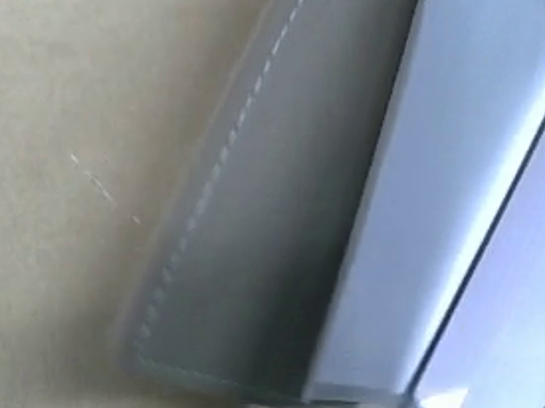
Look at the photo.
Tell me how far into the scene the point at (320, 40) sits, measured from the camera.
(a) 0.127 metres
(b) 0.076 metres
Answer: a
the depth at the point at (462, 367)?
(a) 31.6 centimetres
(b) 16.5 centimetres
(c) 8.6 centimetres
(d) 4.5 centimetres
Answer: b
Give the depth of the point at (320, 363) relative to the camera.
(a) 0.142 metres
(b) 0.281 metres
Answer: a
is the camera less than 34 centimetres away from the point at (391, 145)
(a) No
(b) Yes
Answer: b
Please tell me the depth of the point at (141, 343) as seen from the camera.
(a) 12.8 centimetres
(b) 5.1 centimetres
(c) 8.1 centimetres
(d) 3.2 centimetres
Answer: a
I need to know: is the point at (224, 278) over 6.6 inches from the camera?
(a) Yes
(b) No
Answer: b
